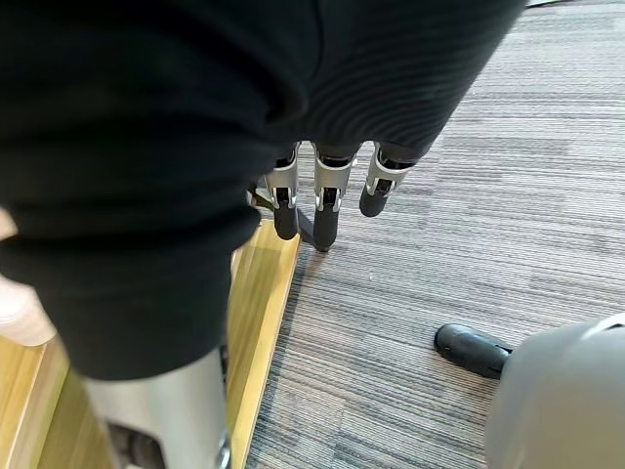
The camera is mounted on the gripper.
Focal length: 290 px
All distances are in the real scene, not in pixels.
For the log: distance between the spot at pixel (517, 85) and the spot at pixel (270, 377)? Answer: My estimate is 72.7cm.
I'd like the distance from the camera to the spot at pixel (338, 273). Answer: About 58.2cm.
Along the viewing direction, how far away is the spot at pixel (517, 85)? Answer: Maybe 54.5cm.
